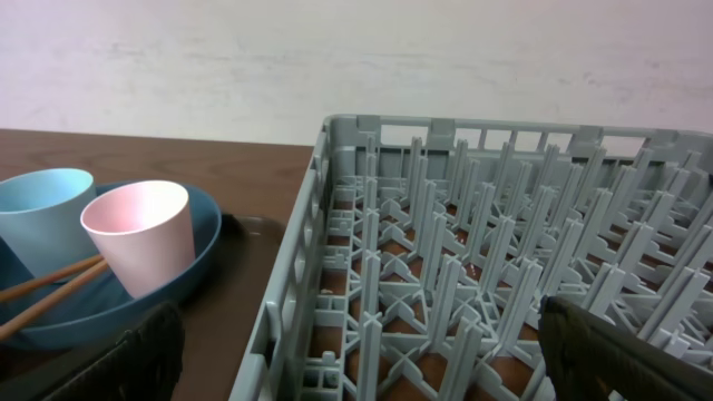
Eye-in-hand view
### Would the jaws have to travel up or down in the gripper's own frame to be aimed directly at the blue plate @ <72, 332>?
down

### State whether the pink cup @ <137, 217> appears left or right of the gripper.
left

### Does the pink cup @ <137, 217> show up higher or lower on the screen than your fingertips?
higher

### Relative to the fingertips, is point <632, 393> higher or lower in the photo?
lower

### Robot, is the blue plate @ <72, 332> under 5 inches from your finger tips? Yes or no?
no

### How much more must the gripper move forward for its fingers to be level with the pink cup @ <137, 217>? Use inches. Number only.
8.0

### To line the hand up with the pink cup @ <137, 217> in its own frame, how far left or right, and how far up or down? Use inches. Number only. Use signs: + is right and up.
[-7.4, -2.8]

